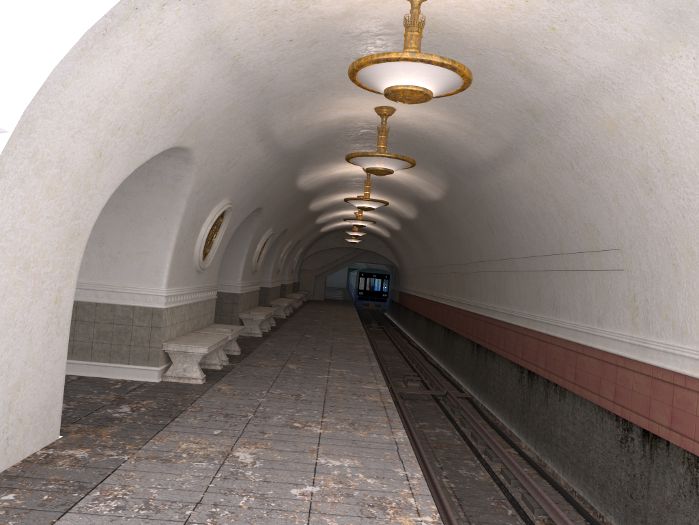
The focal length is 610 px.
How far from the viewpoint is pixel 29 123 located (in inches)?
150

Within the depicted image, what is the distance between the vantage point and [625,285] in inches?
269

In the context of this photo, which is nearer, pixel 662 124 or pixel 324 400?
pixel 662 124

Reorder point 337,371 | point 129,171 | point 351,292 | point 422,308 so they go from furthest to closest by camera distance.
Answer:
point 351,292 → point 422,308 → point 337,371 → point 129,171

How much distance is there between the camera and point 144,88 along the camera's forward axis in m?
4.82

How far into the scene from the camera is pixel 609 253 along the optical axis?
7104 millimetres

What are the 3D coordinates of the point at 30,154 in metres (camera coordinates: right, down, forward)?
(-2.10, -0.71, 3.98)

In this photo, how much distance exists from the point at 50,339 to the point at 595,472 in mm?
6448

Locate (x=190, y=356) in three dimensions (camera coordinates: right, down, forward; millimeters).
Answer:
(-2128, 1258, 8116)

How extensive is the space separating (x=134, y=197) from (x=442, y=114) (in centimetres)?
423

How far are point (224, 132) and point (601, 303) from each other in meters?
5.05

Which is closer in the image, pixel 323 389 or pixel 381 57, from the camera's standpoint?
pixel 381 57

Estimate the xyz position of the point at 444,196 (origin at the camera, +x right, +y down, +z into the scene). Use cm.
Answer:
(207, -144, 1323)

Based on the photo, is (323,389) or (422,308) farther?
(422,308)

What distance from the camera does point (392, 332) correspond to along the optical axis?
28519 millimetres

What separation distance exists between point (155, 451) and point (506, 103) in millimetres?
5170

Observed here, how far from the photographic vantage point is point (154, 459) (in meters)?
4.91

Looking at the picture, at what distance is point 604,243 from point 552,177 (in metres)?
1.09

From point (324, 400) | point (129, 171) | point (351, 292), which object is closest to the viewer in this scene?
point (129, 171)

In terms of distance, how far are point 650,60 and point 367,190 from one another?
8994mm

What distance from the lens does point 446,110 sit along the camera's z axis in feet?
26.5

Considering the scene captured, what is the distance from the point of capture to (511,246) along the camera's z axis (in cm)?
1092

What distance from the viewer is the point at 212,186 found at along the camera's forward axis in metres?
8.41
